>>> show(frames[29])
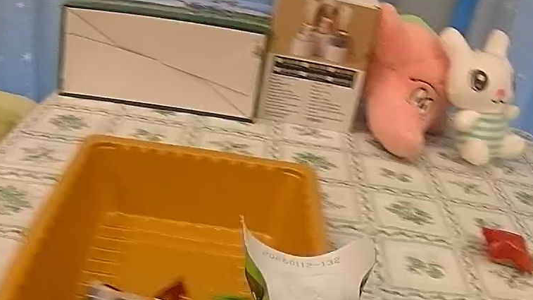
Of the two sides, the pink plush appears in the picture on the right.
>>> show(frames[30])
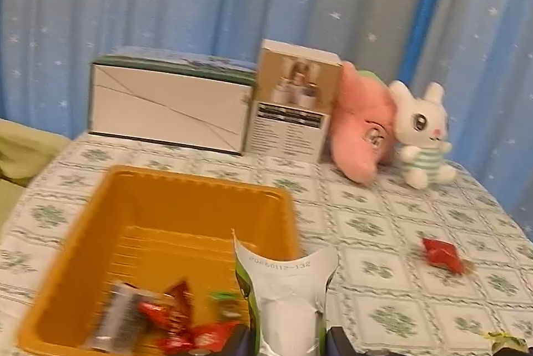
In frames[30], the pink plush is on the right.
